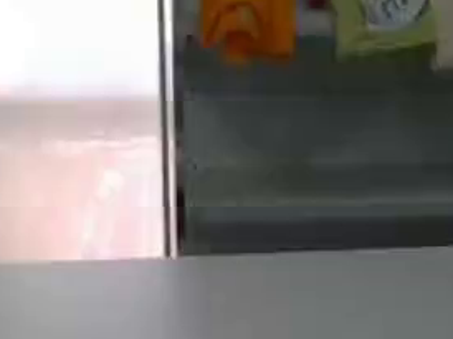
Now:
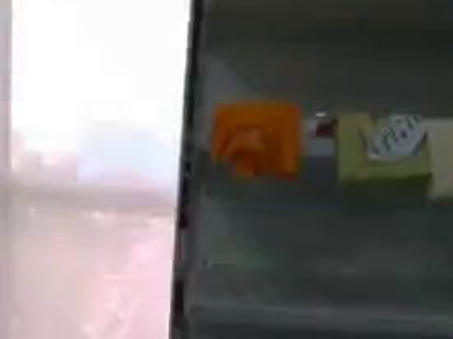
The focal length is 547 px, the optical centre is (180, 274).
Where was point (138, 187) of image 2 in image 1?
[117, 99]
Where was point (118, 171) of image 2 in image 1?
[91, 76]
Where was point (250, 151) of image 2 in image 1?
[241, 31]
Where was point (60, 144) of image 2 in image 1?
[24, 52]
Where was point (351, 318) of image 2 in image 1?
[356, 205]
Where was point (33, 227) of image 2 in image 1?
[8, 147]
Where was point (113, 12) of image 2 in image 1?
out of view
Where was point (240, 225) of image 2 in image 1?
[229, 122]
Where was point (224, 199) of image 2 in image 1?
[209, 95]
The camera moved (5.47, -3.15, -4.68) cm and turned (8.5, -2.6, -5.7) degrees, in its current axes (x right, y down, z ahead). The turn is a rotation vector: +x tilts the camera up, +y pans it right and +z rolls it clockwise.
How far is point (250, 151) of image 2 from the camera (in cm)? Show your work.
Same point in image 1: (241, 31)
Lens distortion: small
With the camera's turn undone = (241, 31) rotated by (-8.5, 2.6, 5.7) degrees = (281, 129)
Shift in x = 281 − 250 = 31 px
Pixels from centre = 281 − 180 = 101 px
Depth = (focal length × move right − pixels from centre × move ahead) ÷ shift = (547 × 5.47 − 101 × (-4.68)) ÷ 31 = (2992.09 − (-472.68)) ÷ 31 = 3464.77 ÷ 31 = 111.8 cm
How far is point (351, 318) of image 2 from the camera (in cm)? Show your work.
Same point in image 1: (356, 205)
Lens distortion: small
With the camera's turn undone = (356, 205) rotated by (-8.5, 2.6, 5.7) degrees = (385, 305)
Shift in x = 385 − 351 = 34 px
Pixels from centre = 385 − 180 = 205 px
Depth = (focal length × move right − pixels from centre × move ahead) ÷ shift = (547 × 5.47 − 205 × (-4.68)) ÷ 34 = (2992.09 − (-959.4)) ÷ 34 = 3951.49 ÷ 34 = 116.2 cm
